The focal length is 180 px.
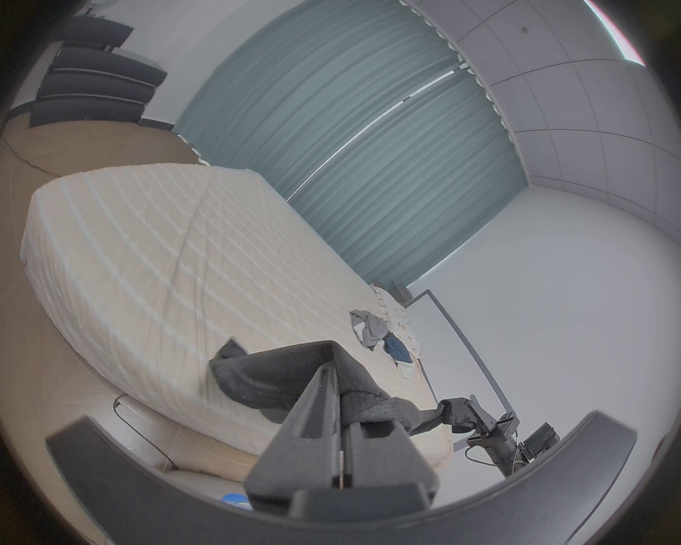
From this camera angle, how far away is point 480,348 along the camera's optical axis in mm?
1091

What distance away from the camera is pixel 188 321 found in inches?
11.83

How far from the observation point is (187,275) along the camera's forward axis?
1.162 feet

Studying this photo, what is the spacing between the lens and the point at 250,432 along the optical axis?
0.912 ft

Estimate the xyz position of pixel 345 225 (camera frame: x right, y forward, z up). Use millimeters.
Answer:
(60, 1853, 475)

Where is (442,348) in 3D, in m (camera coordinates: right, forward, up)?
(0.850, 1.327, -0.637)

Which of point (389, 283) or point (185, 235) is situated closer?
point (185, 235)

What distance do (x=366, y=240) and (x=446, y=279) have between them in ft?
3.235

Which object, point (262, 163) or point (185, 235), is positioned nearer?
point (185, 235)

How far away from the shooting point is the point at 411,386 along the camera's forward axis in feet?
3.211

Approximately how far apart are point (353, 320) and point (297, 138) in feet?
5.355

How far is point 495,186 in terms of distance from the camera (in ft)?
5.427

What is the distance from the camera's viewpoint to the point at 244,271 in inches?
21.02

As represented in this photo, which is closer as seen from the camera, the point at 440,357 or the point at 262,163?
the point at 440,357

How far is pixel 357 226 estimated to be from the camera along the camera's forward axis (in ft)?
6.125

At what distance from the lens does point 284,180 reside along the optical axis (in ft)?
5.319

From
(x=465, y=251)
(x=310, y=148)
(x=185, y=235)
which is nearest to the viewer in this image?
(x=185, y=235)

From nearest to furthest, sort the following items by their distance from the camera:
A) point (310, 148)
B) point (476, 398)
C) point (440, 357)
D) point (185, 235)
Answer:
point (185, 235), point (476, 398), point (440, 357), point (310, 148)

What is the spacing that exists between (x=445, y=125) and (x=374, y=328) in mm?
2035

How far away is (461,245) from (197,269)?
2.473 metres

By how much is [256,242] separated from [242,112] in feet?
5.408

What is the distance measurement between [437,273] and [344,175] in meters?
1.496

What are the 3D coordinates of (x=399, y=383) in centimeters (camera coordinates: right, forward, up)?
(33.1, 89.0, -61.2)
